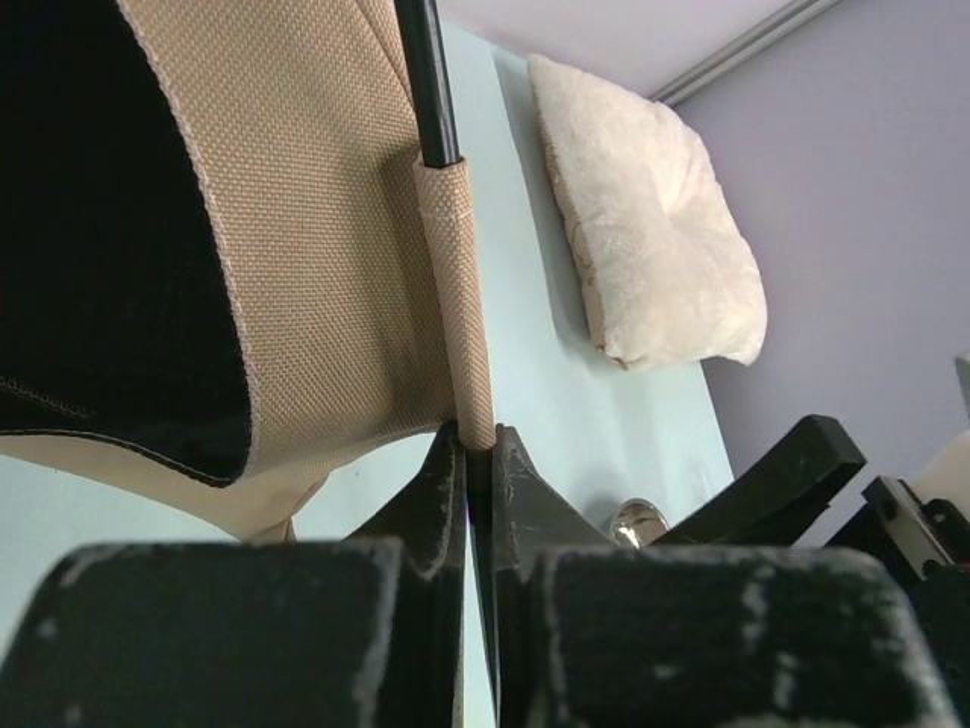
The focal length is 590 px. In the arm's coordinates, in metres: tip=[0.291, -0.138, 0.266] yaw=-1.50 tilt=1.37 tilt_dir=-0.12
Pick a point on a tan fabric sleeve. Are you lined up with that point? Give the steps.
Tan fabric sleeve: pixel (456, 290)
Spot straight below the gripper: (173, 543)
Gap right in the picture ≈ -0.037 m (measured in the arm's xy plane; from this camera angle, the point appears right of the landing spot)
Gap up in the picture ≈ 0.013 m
Picture right, in the arm's axes = (cos(yaw), sin(yaw)) = (cos(-1.50), sin(-1.50)) = (0.071, -0.997)
Picture up, in the arm's axes = (-sin(yaw), cos(yaw)) = (0.997, 0.071)
Move = gap right * picture right + gap up * picture up = -0.037 * (0.071, -0.997) + 0.013 * (0.997, 0.071) = (0.010, 0.038) m
Target = tip + move = (0.291, -0.138) + (0.010, 0.038) = (0.301, -0.100) m
Distance to move = sqrt(0.010^2 + 0.038^2) = 0.039 m
Lined up (within 0.02 m)? 0.039 >= 0.02, so no
